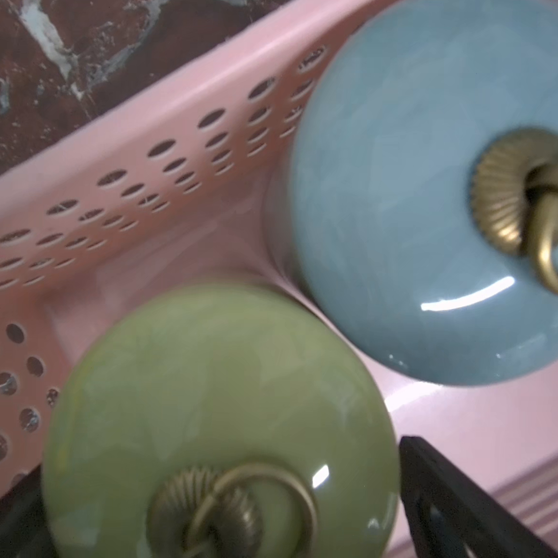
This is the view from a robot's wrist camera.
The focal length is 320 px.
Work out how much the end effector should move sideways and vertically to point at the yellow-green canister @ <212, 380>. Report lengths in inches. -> 0.2 left, 1.6 up
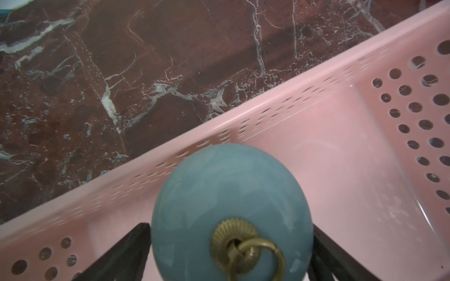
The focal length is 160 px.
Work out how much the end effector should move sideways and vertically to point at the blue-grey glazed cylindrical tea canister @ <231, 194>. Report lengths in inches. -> 0.1 right, 1.4 up
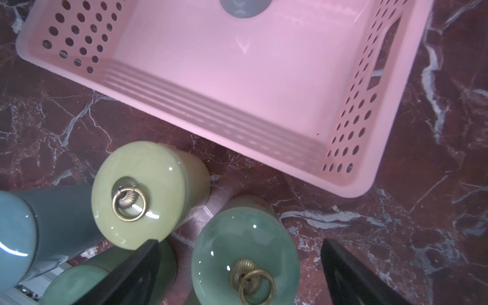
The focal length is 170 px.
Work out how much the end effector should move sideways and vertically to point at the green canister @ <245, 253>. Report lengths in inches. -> 0.1 right, 1.0 down
